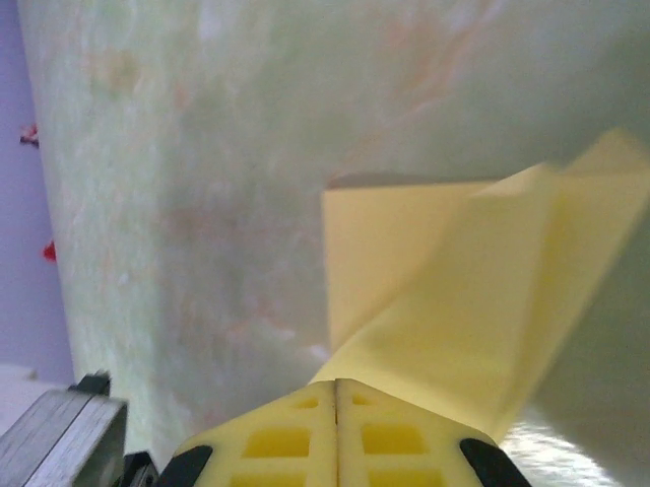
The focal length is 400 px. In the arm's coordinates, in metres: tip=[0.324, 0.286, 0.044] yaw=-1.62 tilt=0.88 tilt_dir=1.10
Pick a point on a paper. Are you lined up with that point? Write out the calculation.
Paper: pixel (465, 339)
Where the gripper would land if lowered straight down: (409, 364)
Gap right in the picture ≈ 0.016 m
Gap up in the picture ≈ 0.012 m
Picture right, in the arm's axes = (cos(yaw), sin(yaw)) = (cos(-1.62), sin(-1.62)) = (-0.049, -0.999)
Picture up, in the arm's axes = (-sin(yaw), cos(yaw)) = (0.999, -0.049)
Move = gap right * picture right + gap up * picture up = 0.016 * (-0.049, -0.999) + 0.012 * (0.999, -0.049) = (0.011, -0.017) m
Target = tip + move = (0.324, 0.286) + (0.011, -0.017) = (0.335, 0.269) m
Length of the move = sqrt(0.011^2 + (-0.017)^2) = 0.02025 m
Lined up (within 0.02 m)? 0.02025 >= 0.02, so no
